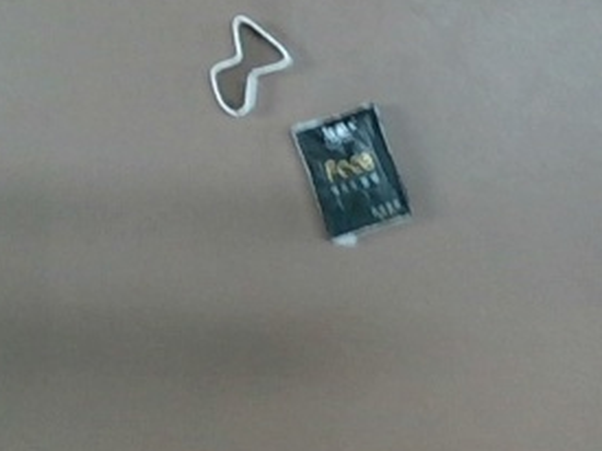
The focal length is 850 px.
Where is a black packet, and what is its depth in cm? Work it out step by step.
Location: (351, 176)
Endpoints: (333, 119), (371, 228)
Size in the image = sqrt((371 - 333)^2 + (228 - 119)^2) = 115 px
True size ≈ 7.0 cm
Depth = focal length * true size / size in the image = 850 * 7.0 / 115 = 51.7 cm
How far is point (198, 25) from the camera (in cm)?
53.0
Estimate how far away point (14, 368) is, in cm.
56.6
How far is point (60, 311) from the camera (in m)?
0.560
